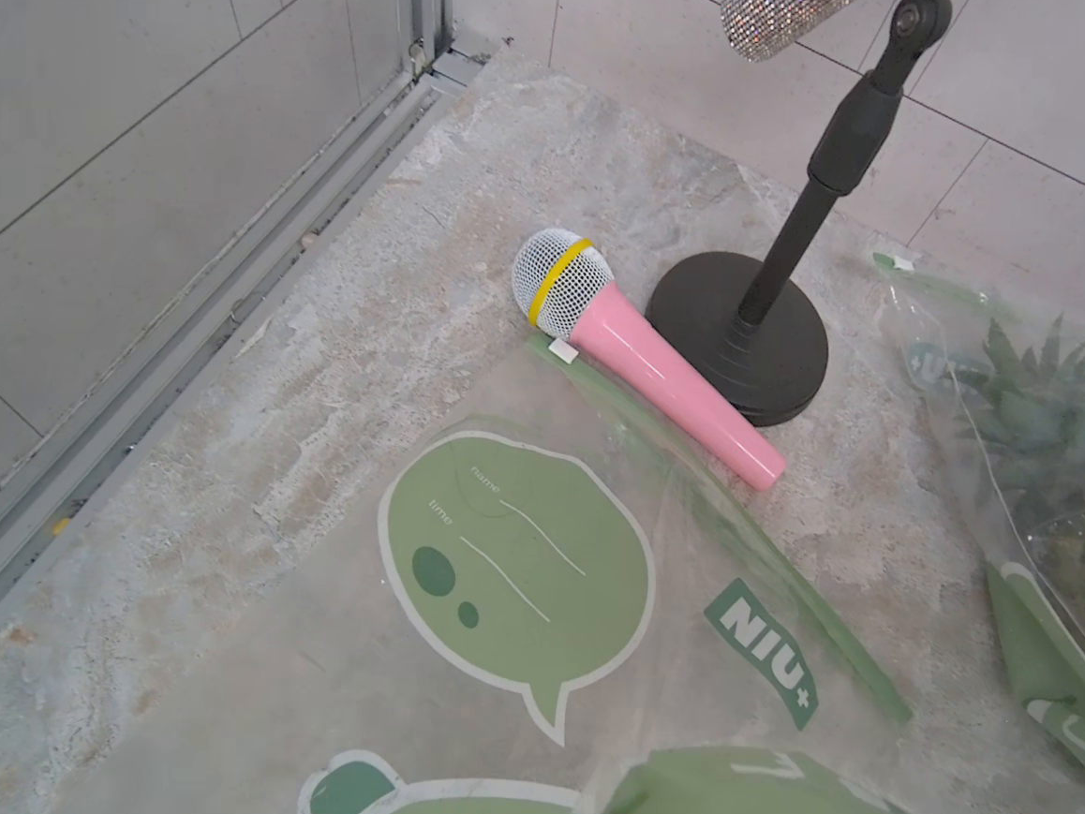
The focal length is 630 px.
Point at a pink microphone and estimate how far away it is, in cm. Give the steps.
Pixel: (566, 290)
Edges: (525, 243), (716, 456)
Size in the image = √((716 − 525)² + (456 − 243)²) = 286 px
Physical size ≈ 14.4 cm
Depth = focal length × physical size / size in the image = 630 × 14.4 / 286 = 31.7 cm
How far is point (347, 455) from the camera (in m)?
0.295
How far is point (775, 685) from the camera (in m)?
0.292
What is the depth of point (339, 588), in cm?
26.9
